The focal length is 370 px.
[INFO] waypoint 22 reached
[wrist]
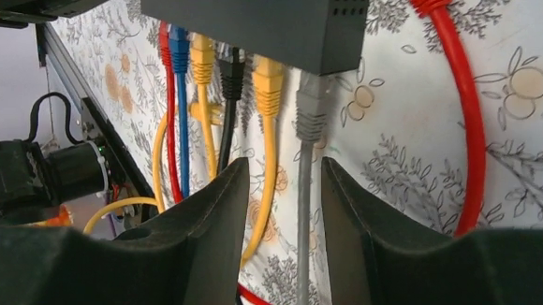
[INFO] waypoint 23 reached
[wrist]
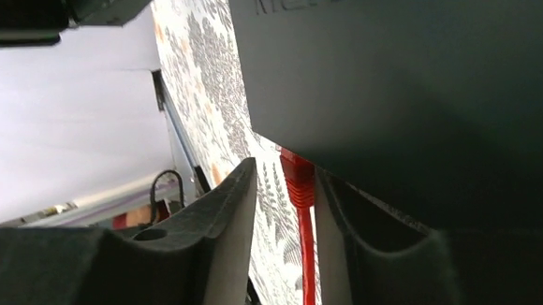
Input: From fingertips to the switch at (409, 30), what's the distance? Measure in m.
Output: Approx. 0.098m.
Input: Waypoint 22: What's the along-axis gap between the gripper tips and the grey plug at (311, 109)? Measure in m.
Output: Approx. 0.021m.
